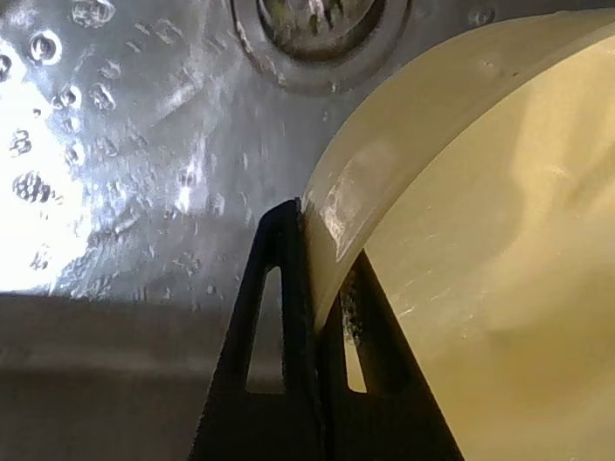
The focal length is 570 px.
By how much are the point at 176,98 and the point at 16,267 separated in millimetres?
145

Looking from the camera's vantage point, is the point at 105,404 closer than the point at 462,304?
No

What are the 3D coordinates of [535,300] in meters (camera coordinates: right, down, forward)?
(0.066, 0.021, 0.173)

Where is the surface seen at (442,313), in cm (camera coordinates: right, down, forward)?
(3.9, 2.5, 17.3)

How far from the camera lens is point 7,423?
29.8 cm

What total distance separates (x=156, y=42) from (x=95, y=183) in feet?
0.302

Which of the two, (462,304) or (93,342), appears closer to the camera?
(462,304)

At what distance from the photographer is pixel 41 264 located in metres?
0.341

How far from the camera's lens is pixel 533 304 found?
0.568 feet

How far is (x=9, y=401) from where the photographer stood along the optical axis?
311mm

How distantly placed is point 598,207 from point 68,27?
27.1 cm

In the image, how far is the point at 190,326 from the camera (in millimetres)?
395

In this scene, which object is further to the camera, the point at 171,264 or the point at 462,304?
the point at 171,264

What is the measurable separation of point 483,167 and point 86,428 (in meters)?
0.268

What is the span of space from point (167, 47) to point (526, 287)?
24.4 centimetres

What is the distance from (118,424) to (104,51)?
0.218m

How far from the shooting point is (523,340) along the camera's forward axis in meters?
0.171

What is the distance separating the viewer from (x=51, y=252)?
34.1cm

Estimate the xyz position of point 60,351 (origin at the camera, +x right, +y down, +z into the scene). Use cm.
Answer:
(-16.3, 8.0, 35.6)

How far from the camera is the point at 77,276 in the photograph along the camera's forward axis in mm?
353

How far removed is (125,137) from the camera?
33.5 cm
